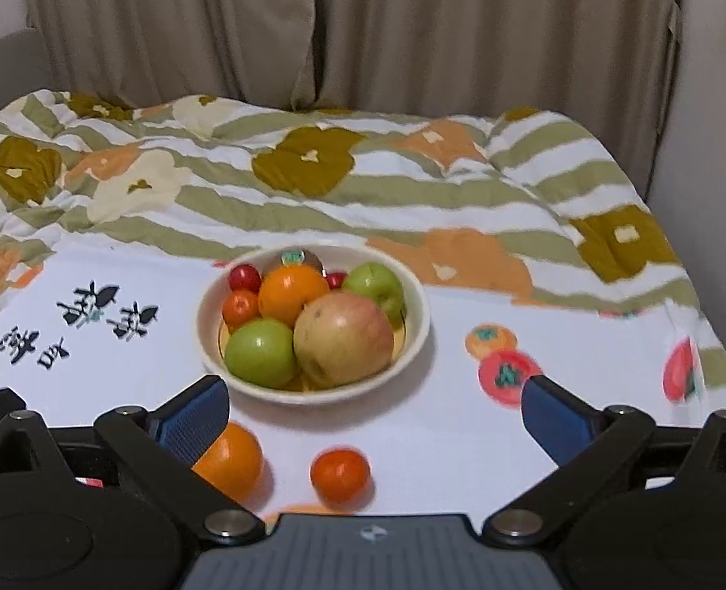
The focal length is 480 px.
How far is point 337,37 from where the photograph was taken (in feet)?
3.951

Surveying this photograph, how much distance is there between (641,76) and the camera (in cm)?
112.2

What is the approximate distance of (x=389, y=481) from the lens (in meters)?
0.313

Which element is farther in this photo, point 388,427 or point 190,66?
point 190,66

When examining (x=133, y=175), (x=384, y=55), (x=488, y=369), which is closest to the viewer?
(x=488, y=369)

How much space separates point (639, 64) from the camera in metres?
1.108

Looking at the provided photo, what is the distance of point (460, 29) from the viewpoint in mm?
1192

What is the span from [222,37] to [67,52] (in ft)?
2.145

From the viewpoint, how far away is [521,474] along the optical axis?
312 millimetres

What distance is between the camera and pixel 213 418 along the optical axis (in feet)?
0.375

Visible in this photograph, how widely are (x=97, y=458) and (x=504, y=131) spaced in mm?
1230

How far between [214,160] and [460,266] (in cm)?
65.1

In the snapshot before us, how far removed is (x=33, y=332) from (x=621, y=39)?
58.15 inches

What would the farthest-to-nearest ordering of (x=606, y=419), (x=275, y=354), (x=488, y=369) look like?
1. (x=488, y=369)
2. (x=275, y=354)
3. (x=606, y=419)

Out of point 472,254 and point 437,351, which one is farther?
point 472,254

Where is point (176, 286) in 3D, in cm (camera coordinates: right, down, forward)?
(-19.1, -0.7, 47.7)

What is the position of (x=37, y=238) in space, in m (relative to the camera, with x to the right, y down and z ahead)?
(-0.708, -0.112, 0.884)

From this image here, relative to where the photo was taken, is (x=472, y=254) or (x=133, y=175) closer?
(x=472, y=254)

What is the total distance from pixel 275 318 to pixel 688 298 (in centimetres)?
61.8

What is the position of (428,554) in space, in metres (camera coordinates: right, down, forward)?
(0.008, 0.032, 0.053)

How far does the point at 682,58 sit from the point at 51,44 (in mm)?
2088

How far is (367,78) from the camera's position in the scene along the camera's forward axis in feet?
4.367

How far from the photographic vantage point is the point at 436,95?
4.391 feet
